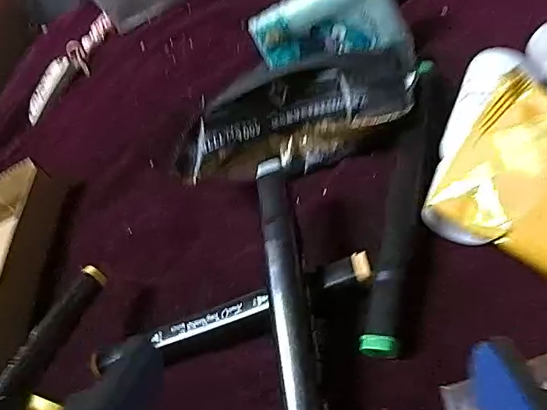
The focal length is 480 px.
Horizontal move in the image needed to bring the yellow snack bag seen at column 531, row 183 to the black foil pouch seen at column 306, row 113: left.
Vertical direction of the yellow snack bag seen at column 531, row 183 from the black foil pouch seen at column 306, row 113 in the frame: down
